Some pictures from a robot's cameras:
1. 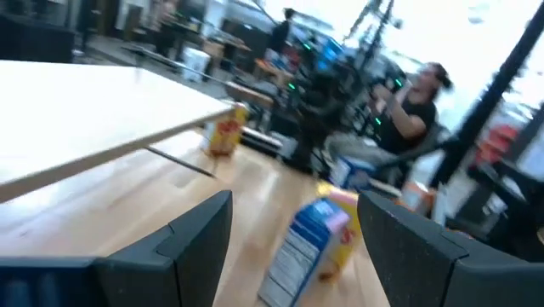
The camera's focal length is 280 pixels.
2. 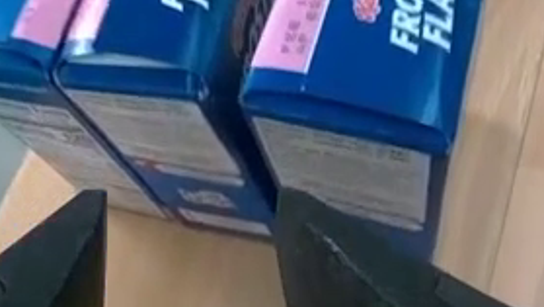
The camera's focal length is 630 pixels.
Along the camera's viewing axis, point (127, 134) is 17 cm out.
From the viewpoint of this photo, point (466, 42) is 13 cm away.
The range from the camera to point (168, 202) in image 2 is 22 cm.
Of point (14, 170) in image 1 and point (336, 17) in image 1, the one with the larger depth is point (336, 17) in image 1.
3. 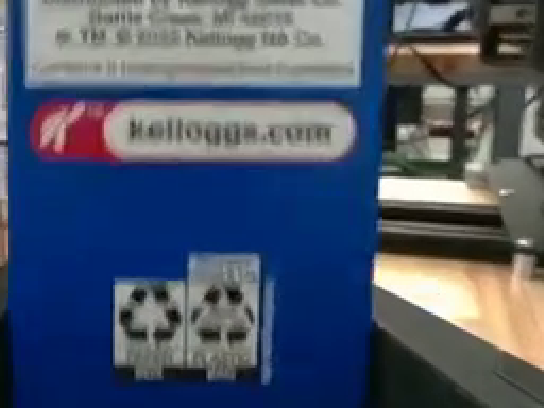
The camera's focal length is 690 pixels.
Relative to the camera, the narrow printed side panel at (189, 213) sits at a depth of 7 cm.
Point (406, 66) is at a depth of 156 cm.
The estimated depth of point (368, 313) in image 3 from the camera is 8 cm.
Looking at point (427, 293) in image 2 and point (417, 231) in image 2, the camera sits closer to point (427, 293) in image 2.
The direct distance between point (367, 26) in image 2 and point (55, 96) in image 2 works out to 8 cm.
